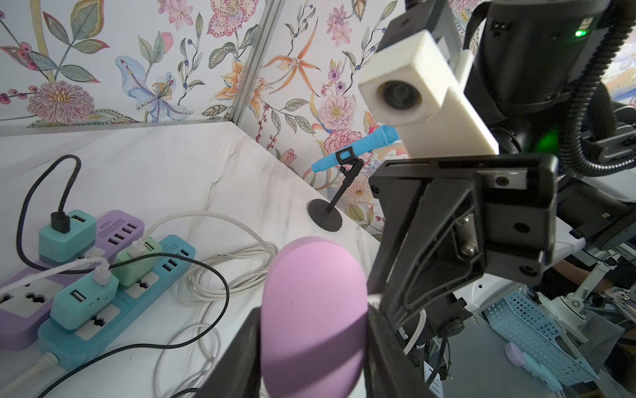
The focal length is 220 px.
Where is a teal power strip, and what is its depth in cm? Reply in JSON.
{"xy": [76, 347], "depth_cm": 20.9}
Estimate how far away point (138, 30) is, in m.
0.45
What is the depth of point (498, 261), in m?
0.13
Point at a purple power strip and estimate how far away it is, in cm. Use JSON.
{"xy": [120, 228], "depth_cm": 30.6}
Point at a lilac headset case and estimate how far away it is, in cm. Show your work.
Position in the image: (314, 295)
Edge pixels: (261, 317), (366, 317)
Apparent size = 366 - 261 = 105 px
Actual size ≈ 3.4 cm
Distance from the camera = focal length · actual size / apparent size = 220 · 3.4 / 105 = 7.1 cm
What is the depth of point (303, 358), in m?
0.07
